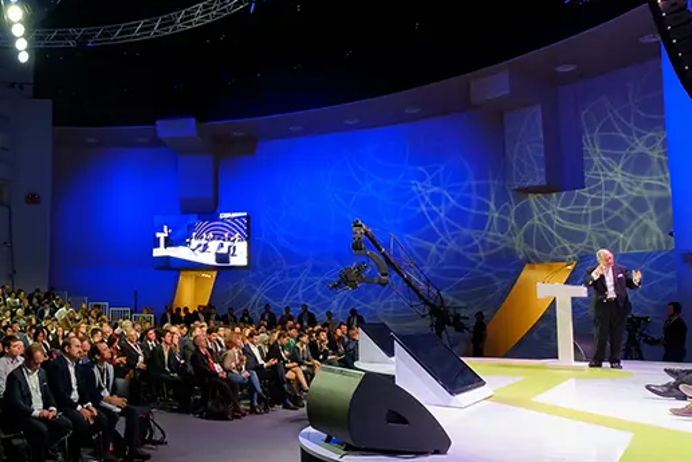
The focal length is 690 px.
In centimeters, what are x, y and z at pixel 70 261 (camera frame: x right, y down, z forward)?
(-776, 85, 1833)

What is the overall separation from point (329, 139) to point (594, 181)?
20.1 ft

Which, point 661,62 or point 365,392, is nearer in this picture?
point 365,392

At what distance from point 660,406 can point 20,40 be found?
11.7 meters

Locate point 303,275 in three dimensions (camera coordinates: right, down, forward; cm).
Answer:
(-119, 114, 1776)

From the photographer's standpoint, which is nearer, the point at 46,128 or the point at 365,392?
the point at 365,392

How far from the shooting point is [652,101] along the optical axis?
45.1 feet

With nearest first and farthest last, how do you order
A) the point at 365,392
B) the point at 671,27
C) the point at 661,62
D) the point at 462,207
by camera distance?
the point at 365,392 → the point at 671,27 → the point at 661,62 → the point at 462,207

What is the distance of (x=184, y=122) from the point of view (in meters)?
16.8

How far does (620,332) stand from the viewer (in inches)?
310

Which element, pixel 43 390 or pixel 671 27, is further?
pixel 671 27

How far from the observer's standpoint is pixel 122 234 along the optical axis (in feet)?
60.7

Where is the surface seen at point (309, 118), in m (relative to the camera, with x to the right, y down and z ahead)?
(-1.00, -2.66, 16.83)

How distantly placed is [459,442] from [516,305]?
1222cm

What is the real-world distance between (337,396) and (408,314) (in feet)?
45.7

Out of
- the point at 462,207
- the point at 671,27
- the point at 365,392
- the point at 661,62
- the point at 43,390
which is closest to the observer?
the point at 365,392

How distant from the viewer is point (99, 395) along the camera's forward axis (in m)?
6.38

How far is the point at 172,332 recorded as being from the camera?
1023 centimetres

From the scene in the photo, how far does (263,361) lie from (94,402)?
4816mm

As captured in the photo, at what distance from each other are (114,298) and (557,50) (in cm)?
1203

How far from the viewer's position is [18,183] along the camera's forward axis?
56.3 feet

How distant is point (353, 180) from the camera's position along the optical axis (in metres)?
17.6

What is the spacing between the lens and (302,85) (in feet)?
52.7
